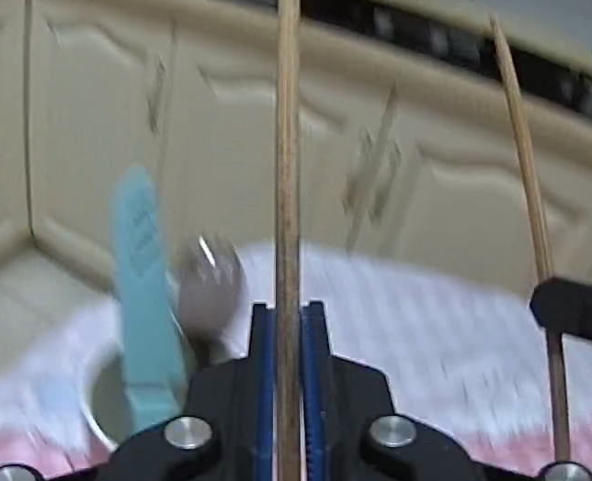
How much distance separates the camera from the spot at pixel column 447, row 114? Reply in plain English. 80.9cm from the camera.
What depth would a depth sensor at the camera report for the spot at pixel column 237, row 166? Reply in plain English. That's 101.3cm.
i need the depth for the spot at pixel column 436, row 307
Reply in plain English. Roughly 48.2cm.
